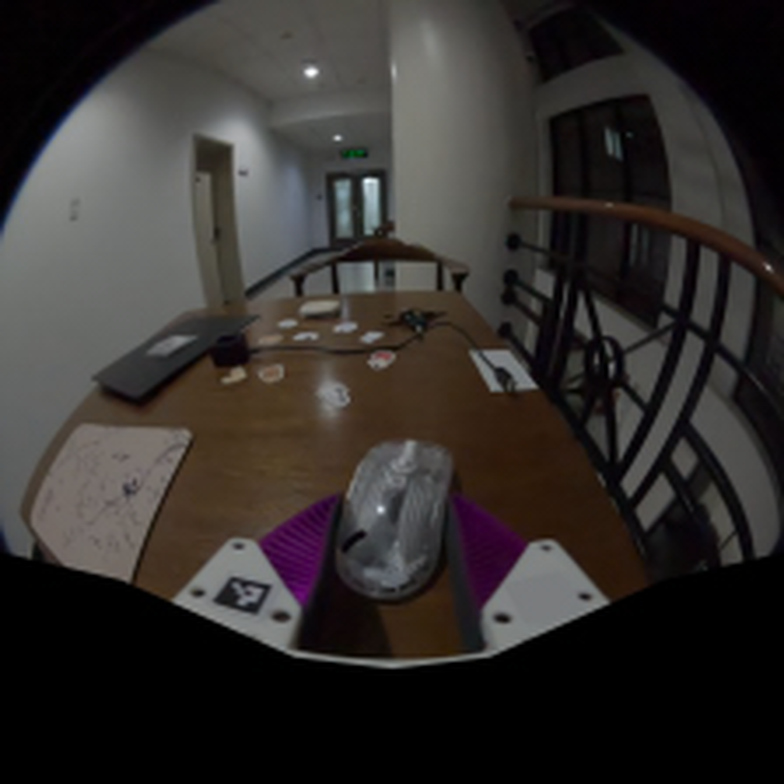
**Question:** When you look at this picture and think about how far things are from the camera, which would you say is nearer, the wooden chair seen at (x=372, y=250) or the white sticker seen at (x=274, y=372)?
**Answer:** white sticker

